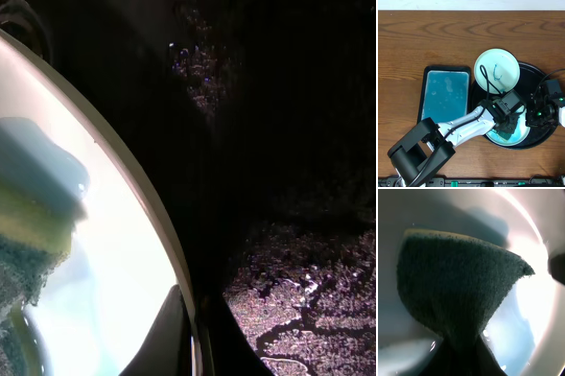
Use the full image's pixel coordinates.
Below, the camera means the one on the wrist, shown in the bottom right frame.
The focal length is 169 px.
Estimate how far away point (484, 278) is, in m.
0.079
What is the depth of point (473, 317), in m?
0.079
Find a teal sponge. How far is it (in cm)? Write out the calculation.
Position in the image: (451, 287)
Endpoints: (404, 241), (496, 309)
Span in pixels = √((496 − 404)² + (309 − 241)²) = 114 px
True span ≈ 5.5 cm
Depth = focal length × true span / span in pixels = 169 × 5.5 / 114 = 8.2 cm
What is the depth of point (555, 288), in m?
0.112
